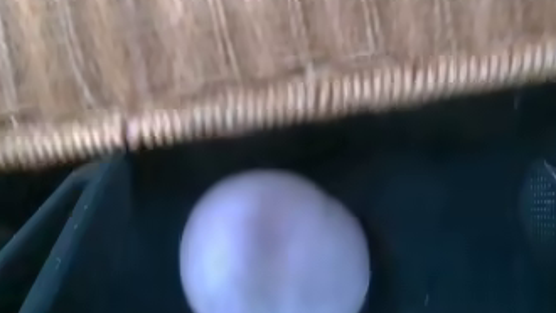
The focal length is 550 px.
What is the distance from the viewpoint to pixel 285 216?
180mm

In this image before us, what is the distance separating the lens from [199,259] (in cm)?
18.7

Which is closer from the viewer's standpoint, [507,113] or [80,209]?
[80,209]

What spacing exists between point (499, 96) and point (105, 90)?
0.504 feet

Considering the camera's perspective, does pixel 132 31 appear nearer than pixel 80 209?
No

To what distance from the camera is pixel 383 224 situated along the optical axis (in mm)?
216

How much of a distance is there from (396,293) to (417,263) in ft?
0.048

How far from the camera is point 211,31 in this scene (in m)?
0.213

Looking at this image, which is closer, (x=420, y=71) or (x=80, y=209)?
(x=80, y=209)

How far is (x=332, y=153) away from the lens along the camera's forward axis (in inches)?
8.51

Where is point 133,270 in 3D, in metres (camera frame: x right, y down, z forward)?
(-0.059, 0.047, 0.221)

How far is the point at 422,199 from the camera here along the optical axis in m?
0.215

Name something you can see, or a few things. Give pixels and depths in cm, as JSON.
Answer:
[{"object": "egg", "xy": [275, 265], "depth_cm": 17.5}]

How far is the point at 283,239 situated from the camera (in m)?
0.176

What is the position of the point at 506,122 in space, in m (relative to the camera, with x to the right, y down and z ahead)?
(0.090, -0.013, 0.215)

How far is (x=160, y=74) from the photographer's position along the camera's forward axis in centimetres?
21.4

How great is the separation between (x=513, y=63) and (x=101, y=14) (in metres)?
0.156

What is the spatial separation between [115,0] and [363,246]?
0.131 metres
